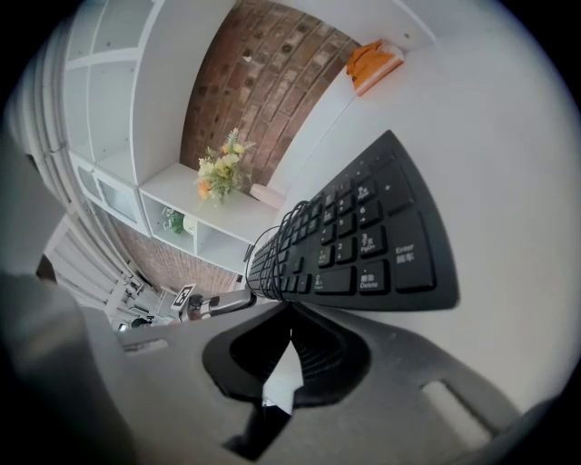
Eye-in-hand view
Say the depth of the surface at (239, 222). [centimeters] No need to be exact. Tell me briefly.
Maybe 48 cm.
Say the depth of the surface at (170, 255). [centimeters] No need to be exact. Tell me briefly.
Maybe 124 cm.
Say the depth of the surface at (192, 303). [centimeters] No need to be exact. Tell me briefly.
Maybe 22 cm.
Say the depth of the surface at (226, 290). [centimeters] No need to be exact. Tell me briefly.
Maybe 174 cm.
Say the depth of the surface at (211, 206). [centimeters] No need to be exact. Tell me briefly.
Maybe 45 cm.
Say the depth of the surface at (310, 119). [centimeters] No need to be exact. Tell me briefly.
Maybe 37 cm.
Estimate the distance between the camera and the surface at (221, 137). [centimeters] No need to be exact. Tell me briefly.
50 cm or so.
